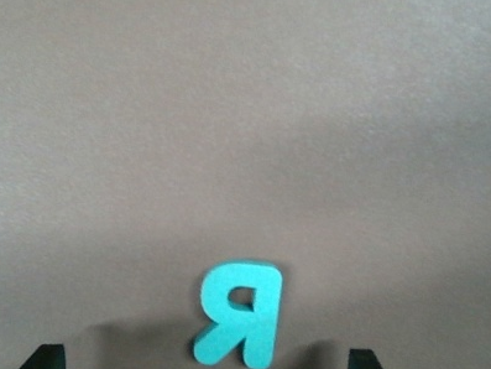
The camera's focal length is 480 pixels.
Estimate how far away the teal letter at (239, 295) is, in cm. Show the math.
Actual size ≈ 2.8 cm
Opposite edges: (233, 349), (244, 262)
Size in pixels = √((244 − 233)² + (349 − 262)²) = 88 px
Distance from the camera = focal length × actual size / size in pixels = 480 × 2.8 / 88 = 15.3 cm
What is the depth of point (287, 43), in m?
0.157
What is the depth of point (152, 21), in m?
0.155
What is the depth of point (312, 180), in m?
0.159
